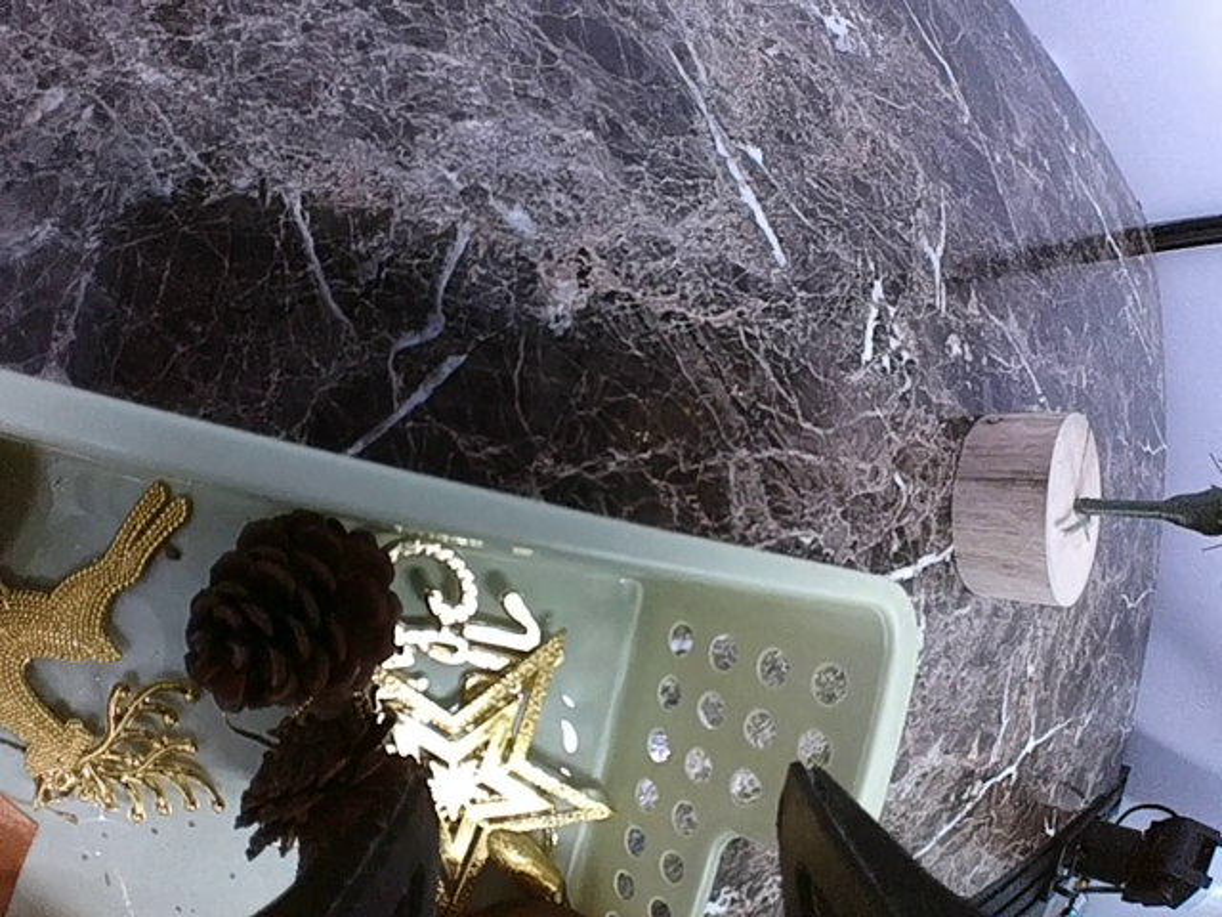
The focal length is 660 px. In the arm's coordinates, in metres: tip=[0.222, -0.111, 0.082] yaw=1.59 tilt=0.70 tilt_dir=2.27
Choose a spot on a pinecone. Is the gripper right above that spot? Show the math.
Pinecone: pixel (294, 616)
Where the gripper would land: (455, 687)
Error right in the picture ≈ -0.040 m
Error up in the picture ≈ 0.030 m
Picture right, in the arm's axes = (cos(yaw), sin(yaw)) = (cos(1.59), sin(1.59)) = (-0.019, 1.000)
Picture up, in the arm's axes = (-sin(yaw), cos(yaw)) = (-1.000, -0.019)
Move = error right · picture right + error up · picture up = -0.040 · (-0.019, 1.000) + 0.030 · (-1.000, -0.019) = (-0.029, -0.041) m
Target = tip + move = (0.222, -0.111) + (-0.029, -0.041) = (0.193, -0.152) m
Length of the move = √((-0.029)² + (-0.041)²) = 0.050 m
Lined up (within 0.02 m)? 0.050 ≥ 0.02, so no
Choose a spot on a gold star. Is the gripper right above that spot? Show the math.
Gold star: pixel (485, 784)
Where the gripper would land: (455, 687)
Error right in the picture ≈ 0.003 m
Error up in the picture ≈ -0.026 m
Picture right, in the arm's axes = (cos(yaw), sin(yaw)) = (cos(1.59), sin(1.59)) = (-0.019, 1.000)
Picture up, in the arm's axes = (-sin(yaw), cos(yaw)) = (-1.000, -0.019)
Move = error right · picture right + error up · picture up = 0.003 · (-0.019, 1.000) + (-0.026) · (-1.000, -0.019) = (0.026, 0.003) m
Target = tip + move = (0.222, -0.111) + (0.026, 0.003) = (0.248, -0.108) m
Length of the move = √(0.026² + 0.003²) = 0.026 m
Lined up (within 0.02 m)? 0.026 ≥ 0.02, so no
